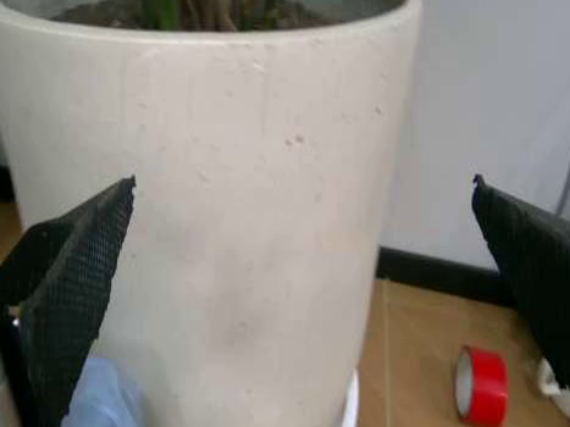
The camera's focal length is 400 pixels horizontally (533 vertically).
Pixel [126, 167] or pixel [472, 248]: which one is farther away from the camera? Pixel [472, 248].
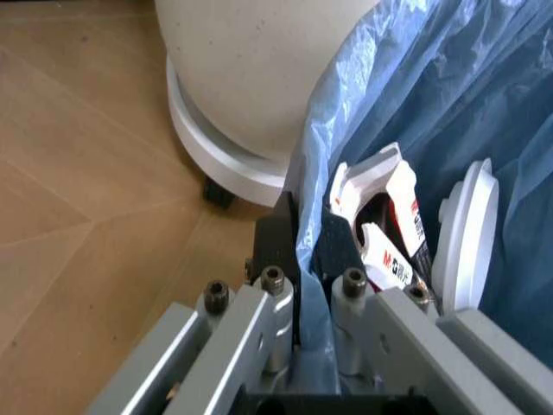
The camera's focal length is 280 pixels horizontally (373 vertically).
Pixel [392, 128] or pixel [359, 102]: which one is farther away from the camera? Pixel [392, 128].
